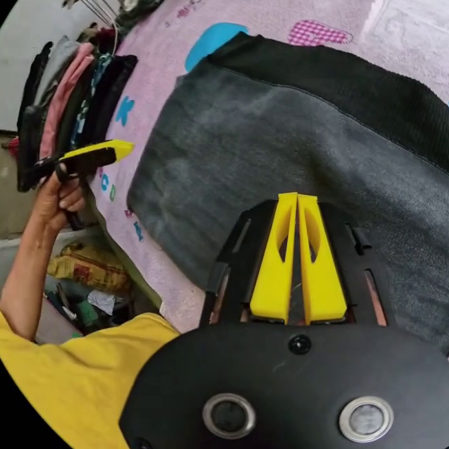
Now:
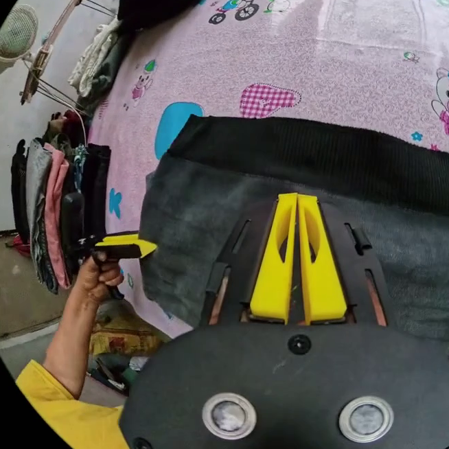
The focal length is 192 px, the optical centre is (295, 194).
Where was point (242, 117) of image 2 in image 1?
[289, 43]
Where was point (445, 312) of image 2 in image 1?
[448, 295]
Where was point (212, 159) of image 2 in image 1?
[246, 70]
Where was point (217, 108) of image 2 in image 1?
[265, 32]
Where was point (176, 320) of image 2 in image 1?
[146, 242]
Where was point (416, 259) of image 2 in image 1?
[436, 216]
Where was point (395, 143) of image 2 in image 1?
[434, 99]
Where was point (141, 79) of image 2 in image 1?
[192, 2]
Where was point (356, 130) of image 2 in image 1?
[400, 77]
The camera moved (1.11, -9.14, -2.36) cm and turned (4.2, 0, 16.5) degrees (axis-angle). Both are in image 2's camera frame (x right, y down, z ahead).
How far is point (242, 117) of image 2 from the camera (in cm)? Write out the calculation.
In image 1: (289, 43)
Lens distortion: too large to triangulate
Depth by eye ~ 31.8 cm
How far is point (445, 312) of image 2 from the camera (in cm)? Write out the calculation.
In image 1: (448, 295)
Lens distortion: too large to triangulate
Depth by eye ~ 20.0 cm
